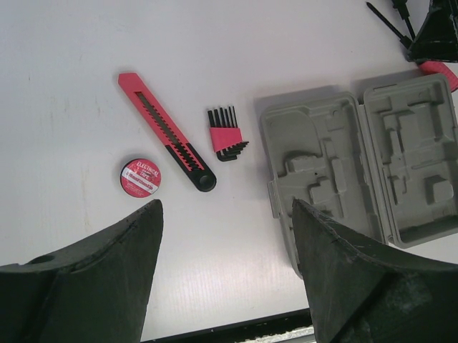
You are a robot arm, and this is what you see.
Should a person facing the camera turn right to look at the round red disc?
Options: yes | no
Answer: yes
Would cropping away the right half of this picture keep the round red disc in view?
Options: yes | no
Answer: yes
